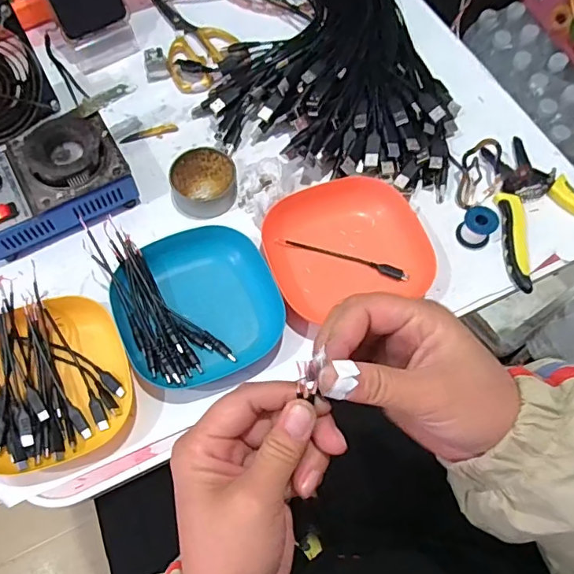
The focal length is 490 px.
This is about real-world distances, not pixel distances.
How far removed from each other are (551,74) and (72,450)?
3.443ft

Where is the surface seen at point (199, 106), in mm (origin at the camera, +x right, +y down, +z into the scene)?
(-95, -187, 542)

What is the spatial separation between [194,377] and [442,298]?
0.762 feet

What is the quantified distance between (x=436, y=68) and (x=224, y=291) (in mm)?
343

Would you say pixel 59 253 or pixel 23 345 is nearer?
pixel 23 345

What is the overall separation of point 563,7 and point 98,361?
1.007 meters

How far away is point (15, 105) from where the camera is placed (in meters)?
0.511

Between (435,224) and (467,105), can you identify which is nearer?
(435,224)

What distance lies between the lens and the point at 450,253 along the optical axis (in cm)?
47.9

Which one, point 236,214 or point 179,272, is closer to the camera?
point 179,272

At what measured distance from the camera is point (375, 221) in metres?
0.478

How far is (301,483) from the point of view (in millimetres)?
249

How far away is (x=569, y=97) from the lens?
964 mm

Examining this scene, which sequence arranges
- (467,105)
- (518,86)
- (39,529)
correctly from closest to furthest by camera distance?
1. (467,105)
2. (39,529)
3. (518,86)

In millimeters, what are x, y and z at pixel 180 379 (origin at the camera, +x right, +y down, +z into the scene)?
(-90, 79, 404)

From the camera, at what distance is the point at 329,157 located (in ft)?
1.647

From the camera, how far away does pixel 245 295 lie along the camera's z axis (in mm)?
442

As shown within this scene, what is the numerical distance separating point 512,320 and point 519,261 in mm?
581

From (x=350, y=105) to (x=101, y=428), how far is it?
1.252 feet

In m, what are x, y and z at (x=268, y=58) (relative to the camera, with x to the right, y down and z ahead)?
(-0.022, -0.239, 0.559)

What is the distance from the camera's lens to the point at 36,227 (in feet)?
1.473

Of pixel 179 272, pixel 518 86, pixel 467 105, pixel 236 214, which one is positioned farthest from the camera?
pixel 518 86

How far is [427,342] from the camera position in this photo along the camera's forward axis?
10.36 inches
